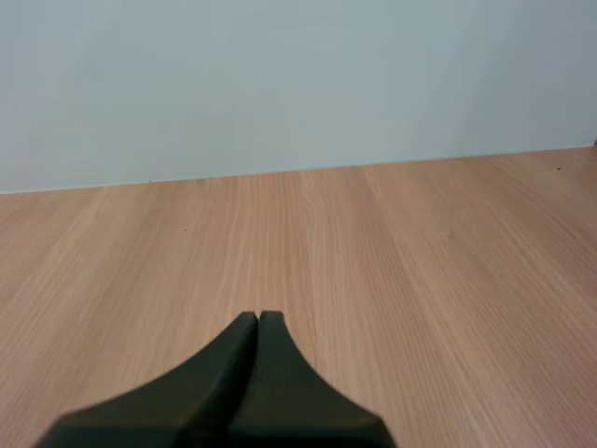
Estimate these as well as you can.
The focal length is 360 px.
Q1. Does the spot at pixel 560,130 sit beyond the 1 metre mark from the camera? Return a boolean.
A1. false

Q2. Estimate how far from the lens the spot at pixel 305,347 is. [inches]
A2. 10

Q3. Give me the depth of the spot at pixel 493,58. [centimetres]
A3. 42

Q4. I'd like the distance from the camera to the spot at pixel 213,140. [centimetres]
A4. 46

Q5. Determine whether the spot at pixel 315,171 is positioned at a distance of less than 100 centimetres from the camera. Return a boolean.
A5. true

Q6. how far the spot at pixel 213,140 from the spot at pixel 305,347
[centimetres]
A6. 31

